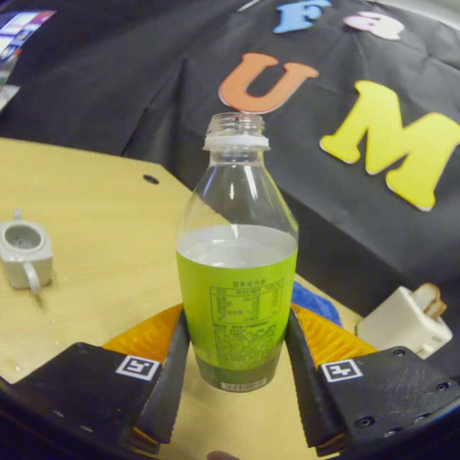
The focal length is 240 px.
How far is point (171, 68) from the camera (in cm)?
80.8
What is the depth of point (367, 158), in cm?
53.9
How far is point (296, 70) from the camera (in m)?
0.661
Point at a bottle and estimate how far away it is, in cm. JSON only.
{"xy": [239, 229], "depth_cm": 9.5}
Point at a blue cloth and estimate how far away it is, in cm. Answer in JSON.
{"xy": [307, 299], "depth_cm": 38.7}
